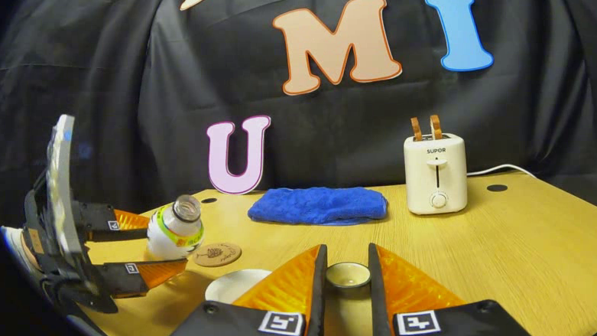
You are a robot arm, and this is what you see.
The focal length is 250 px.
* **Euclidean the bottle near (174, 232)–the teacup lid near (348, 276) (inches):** 7.0
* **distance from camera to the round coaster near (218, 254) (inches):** 16.3
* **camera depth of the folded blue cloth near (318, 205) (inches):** 22.8
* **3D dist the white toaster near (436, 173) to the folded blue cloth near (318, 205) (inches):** 11.2
